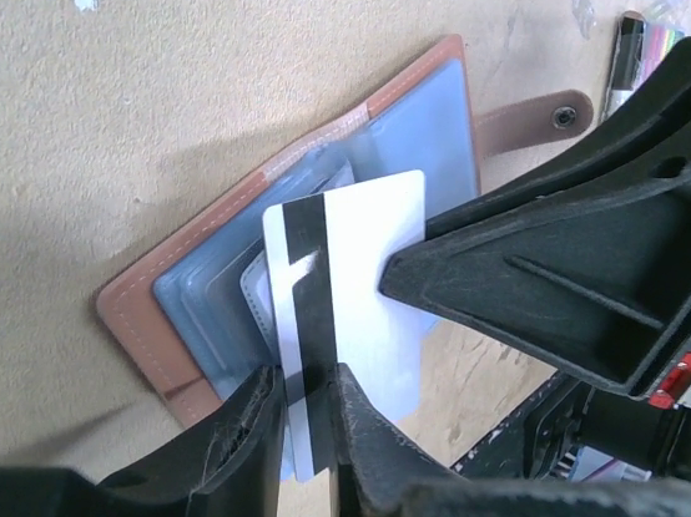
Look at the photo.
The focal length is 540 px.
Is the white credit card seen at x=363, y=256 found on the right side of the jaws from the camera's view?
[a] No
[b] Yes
b
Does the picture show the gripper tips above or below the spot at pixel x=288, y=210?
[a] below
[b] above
a
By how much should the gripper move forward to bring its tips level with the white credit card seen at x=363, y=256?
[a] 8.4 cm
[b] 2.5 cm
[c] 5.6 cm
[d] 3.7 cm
b
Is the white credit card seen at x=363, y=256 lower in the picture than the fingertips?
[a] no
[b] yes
a
